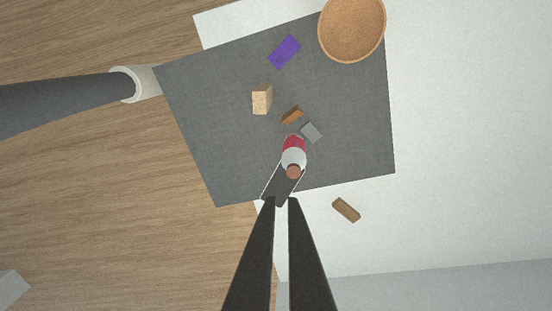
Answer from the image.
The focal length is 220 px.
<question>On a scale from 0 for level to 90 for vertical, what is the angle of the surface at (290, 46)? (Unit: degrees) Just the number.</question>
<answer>0</answer>
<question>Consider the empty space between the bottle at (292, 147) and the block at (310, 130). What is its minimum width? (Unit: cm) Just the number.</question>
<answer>0.9</answer>
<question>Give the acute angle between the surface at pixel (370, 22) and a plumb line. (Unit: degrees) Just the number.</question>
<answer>48</answer>
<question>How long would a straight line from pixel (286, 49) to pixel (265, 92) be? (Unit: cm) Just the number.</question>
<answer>15.7</answer>
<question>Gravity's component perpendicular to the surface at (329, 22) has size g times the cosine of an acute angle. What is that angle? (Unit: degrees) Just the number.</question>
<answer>41</answer>
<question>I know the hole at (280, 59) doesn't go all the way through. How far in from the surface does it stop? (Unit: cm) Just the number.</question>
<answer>0.8</answer>
